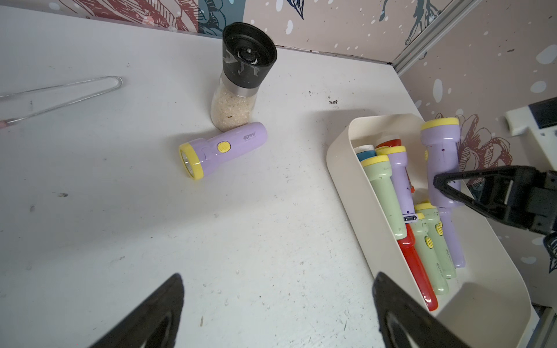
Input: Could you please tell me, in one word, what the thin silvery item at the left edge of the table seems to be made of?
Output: Metal
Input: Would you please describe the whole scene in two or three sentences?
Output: A white table holds a lilac flashlight with a yellow rim, a grinder with a black top, and a thin silvery tong-like tool at the left. On the right is a cream bin containing lilac, green and red flashlights, with a black robotic gripper at another lilac one above it. The walls behind have a pinkish pattern with leaf and plant designs.
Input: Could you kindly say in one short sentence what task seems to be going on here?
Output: A robot seems to be moving flashlights into or out of a bin.
Input: Camera-to-grinder at [241, 75] range? Give it in cm. Answer in JSON.
Output: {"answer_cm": 21.6}
